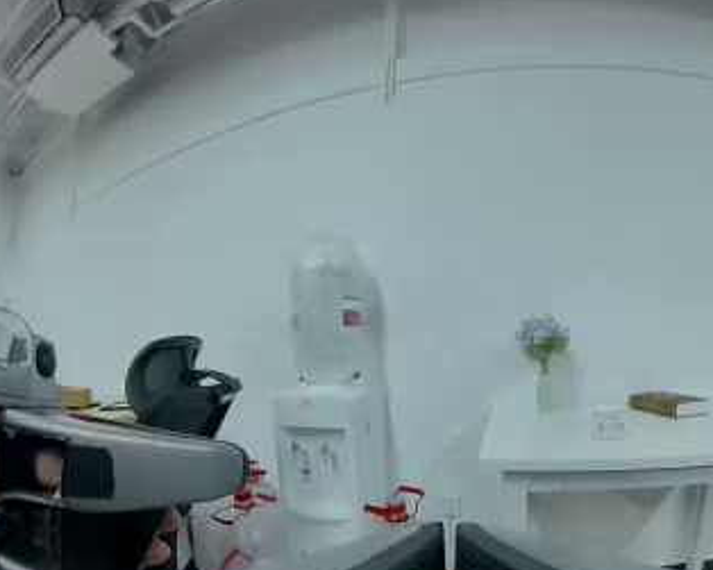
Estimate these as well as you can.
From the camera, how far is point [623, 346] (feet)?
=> 3.2
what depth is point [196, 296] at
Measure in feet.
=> 6.0
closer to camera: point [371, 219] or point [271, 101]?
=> point [371, 219]
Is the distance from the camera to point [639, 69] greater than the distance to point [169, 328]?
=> No.
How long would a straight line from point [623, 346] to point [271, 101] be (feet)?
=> 6.8
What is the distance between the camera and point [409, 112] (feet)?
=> 4.9
